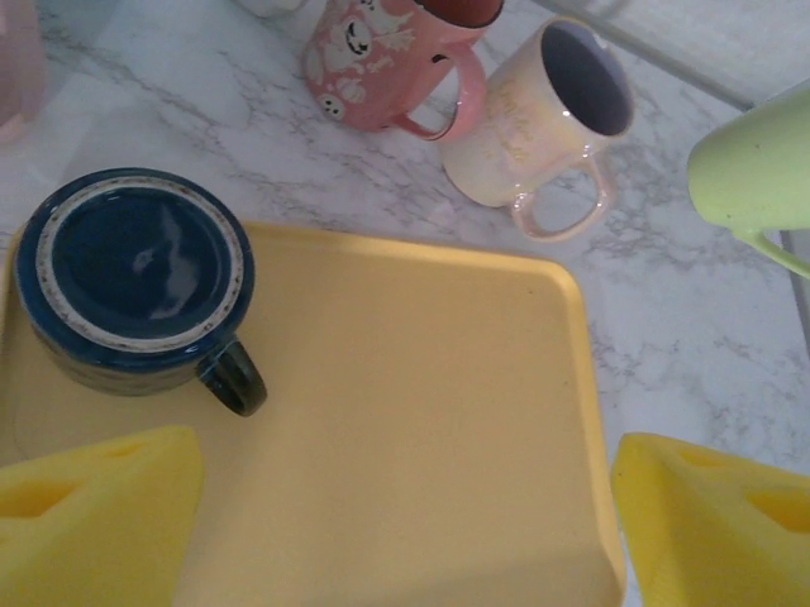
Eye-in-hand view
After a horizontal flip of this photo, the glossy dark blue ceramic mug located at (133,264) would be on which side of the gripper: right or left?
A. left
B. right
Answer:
B
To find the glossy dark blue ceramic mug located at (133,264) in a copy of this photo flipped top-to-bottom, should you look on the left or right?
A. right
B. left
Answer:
B
